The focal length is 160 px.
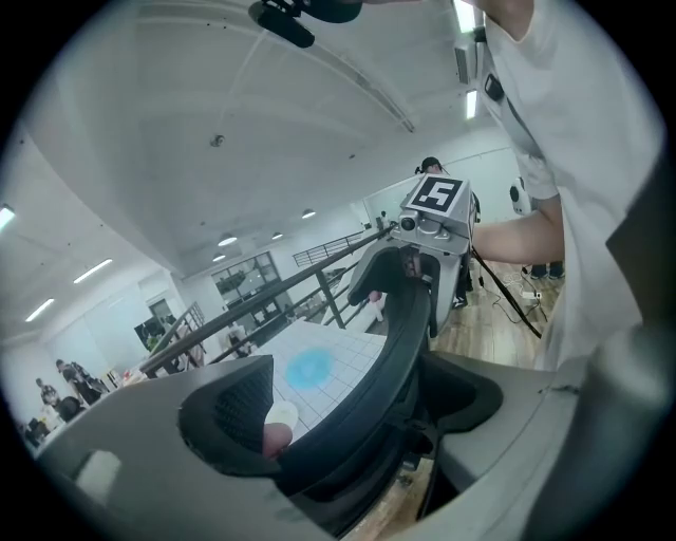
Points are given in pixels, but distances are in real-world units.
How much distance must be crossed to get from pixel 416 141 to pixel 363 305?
4.911m

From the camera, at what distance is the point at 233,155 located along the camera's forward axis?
222.9cm

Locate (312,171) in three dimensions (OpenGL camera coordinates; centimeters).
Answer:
(-84.6, 282.2, -403.7)

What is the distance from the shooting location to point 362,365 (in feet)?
1.726

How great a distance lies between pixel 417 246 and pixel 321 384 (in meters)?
0.561

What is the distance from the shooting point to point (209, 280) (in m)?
5.442

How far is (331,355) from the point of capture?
637mm

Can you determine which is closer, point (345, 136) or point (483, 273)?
point (483, 273)

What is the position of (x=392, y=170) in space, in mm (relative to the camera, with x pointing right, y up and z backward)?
(1673, 3379, -4693)

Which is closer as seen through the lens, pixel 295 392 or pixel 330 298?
pixel 295 392

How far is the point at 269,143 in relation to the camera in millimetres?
2411

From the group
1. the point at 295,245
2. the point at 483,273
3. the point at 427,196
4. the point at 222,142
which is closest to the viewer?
the point at 427,196

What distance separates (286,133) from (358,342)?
356.8 cm

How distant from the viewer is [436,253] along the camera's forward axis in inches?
6.75

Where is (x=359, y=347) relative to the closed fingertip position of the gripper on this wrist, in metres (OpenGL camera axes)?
(0.064, -0.260, -0.515)

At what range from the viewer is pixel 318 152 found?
3.385 meters

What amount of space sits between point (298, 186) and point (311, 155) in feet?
3.958

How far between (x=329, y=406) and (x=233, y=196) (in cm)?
454.5

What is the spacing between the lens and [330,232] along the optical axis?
6.703 meters

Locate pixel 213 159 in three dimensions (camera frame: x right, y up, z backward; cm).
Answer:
(-224.3, 197.6, -200.1)

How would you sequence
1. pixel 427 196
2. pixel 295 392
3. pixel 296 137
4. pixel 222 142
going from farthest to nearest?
1. pixel 296 137
2. pixel 222 142
3. pixel 295 392
4. pixel 427 196

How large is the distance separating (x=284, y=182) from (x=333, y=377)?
469.5 centimetres

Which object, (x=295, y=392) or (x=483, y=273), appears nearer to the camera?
(x=295, y=392)

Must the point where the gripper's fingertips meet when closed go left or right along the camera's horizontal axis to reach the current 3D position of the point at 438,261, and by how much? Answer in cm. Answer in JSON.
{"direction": "right", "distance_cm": 10.1}

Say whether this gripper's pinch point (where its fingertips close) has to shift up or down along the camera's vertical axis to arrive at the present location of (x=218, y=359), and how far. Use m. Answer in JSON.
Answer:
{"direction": "down", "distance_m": 0.550}

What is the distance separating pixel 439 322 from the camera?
132 mm

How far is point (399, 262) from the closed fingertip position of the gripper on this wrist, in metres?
0.149
